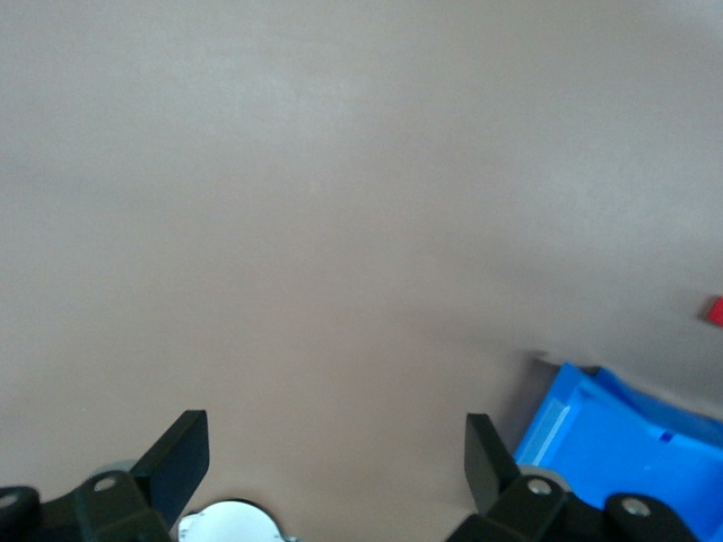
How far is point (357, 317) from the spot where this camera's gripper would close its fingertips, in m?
0.427

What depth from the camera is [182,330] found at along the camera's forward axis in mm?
606

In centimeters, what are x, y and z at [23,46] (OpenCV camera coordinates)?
(-41.2, -27.6, 52.5)

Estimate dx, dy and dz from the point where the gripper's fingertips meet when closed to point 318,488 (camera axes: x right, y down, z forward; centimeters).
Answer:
(-6.1, 25.9, 49.3)

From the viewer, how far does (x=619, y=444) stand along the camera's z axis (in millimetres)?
625

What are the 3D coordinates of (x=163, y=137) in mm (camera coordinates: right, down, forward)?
(-252, -173, 543)

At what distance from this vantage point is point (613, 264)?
55.7 centimetres

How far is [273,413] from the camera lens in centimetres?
63.1

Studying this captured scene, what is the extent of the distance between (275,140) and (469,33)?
0.260 m

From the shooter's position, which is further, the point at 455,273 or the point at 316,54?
the point at 455,273

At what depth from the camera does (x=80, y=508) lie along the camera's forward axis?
0.098m

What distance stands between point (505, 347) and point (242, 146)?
43.0 centimetres

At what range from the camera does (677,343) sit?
0.576 meters

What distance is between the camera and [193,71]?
1.713 feet

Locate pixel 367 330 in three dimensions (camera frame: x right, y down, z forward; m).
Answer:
(0.004, 0.074, 0.595)

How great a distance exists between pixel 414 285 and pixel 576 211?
8.77 inches

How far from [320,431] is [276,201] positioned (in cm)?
33.4

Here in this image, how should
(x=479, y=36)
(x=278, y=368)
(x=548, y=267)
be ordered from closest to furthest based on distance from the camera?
(x=479, y=36), (x=548, y=267), (x=278, y=368)

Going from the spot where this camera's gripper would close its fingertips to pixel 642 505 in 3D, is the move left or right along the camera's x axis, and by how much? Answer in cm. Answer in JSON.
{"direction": "right", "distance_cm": 7.1}

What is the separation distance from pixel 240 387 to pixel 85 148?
14.72 inches

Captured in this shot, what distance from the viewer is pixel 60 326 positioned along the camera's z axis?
612 mm

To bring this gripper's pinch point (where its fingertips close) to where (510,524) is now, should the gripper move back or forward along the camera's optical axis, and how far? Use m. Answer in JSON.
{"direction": "back", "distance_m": 0.076}

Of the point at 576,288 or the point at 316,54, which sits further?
the point at 576,288

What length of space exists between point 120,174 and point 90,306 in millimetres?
191

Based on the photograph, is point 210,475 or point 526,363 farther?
point 210,475

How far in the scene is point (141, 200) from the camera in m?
0.564

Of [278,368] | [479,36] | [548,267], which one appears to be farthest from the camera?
[278,368]
